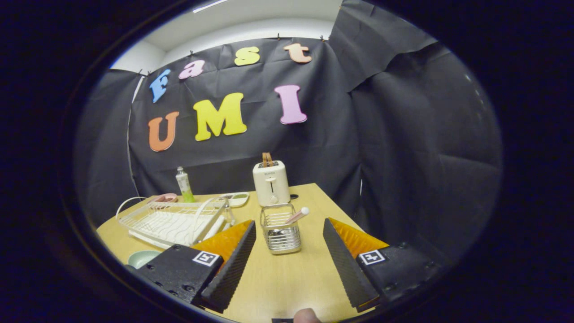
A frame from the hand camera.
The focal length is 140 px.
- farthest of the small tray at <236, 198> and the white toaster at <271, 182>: the small tray
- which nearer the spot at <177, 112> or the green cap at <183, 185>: the green cap at <183, 185>
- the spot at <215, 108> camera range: 76 centimetres
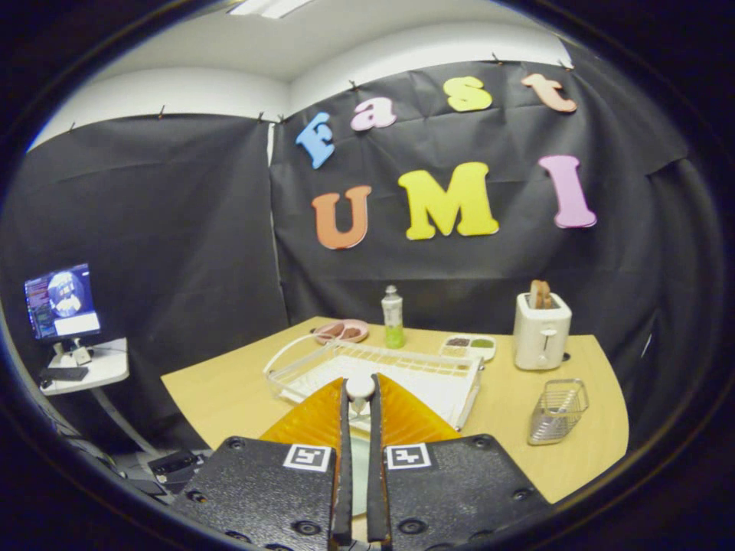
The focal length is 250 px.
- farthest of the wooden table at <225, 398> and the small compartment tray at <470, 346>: the small compartment tray
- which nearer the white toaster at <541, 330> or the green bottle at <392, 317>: the white toaster
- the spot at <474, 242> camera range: 82 centimetres
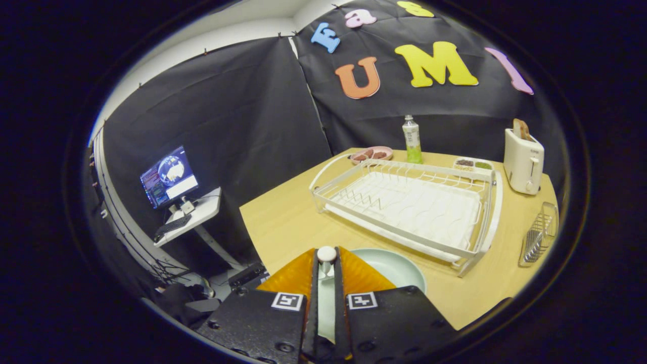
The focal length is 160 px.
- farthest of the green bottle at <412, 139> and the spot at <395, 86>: the spot at <395, 86>
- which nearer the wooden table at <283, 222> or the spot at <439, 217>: the spot at <439, 217>
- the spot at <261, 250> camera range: 34 centimetres
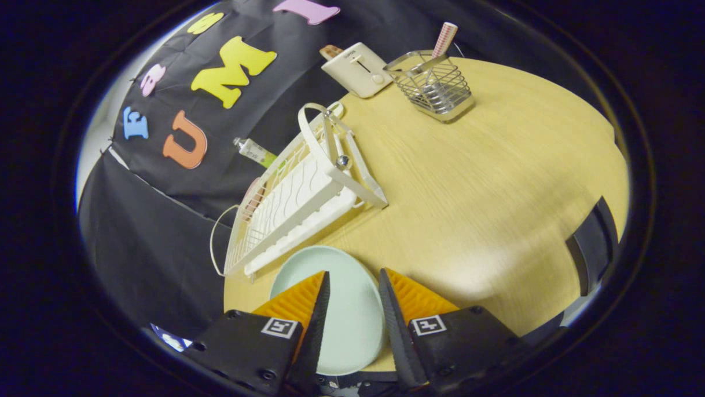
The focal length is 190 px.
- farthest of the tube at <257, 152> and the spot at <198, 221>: the spot at <198, 221>
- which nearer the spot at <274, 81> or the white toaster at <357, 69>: the white toaster at <357, 69>
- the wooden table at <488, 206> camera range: 13 centimetres
